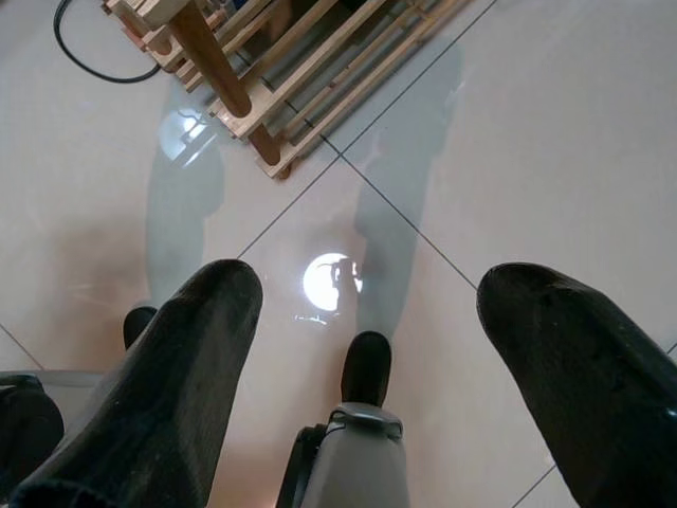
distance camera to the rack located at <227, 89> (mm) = 380
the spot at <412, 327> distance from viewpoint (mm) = 671
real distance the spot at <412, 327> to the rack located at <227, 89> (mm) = 452
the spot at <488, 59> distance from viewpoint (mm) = 670
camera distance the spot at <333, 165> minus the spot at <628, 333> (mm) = 629
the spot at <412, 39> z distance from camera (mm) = 654
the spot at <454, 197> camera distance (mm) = 665
